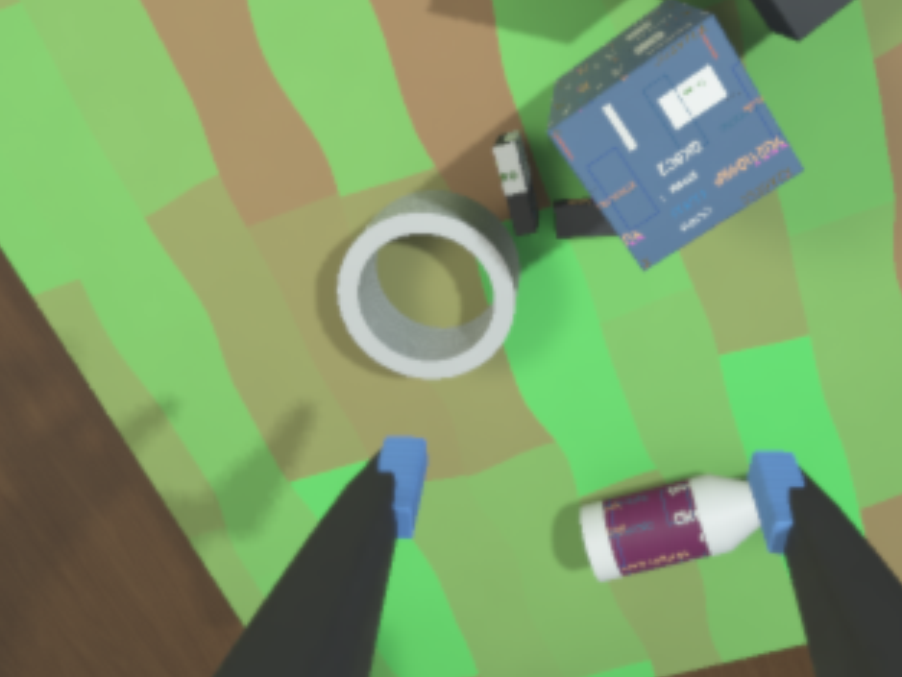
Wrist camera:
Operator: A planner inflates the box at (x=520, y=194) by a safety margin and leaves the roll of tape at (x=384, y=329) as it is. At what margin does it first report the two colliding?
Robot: Roughly 10 millimetres.
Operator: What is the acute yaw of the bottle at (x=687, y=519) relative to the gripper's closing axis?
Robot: Roughly 21°.
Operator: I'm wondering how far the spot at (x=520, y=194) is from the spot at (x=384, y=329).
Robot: Roughly 114 millimetres.
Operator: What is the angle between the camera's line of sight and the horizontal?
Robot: Roughly 64°.
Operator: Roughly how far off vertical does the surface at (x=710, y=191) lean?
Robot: Roughly 90°.
